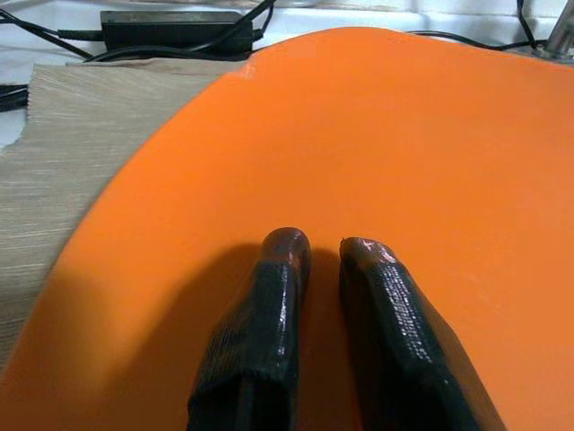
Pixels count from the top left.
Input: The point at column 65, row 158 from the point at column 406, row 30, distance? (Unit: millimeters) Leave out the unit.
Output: 442
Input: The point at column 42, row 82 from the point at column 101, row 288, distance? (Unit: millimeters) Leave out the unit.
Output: 208
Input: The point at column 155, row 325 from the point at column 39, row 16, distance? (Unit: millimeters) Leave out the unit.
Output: 391
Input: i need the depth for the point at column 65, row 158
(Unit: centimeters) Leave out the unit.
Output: 19.1
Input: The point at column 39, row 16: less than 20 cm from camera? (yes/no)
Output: no
